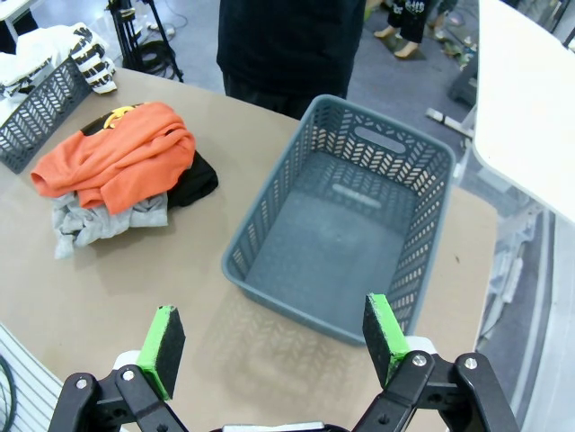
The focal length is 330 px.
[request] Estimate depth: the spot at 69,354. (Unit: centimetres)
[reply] 39.8 centimetres
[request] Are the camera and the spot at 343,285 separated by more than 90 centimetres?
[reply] no
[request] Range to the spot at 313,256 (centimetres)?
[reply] 48.1 centimetres
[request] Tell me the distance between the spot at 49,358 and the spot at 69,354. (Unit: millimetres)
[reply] 44 millimetres
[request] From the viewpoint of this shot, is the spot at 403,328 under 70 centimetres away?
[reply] yes
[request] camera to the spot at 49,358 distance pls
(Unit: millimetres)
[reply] 389 millimetres
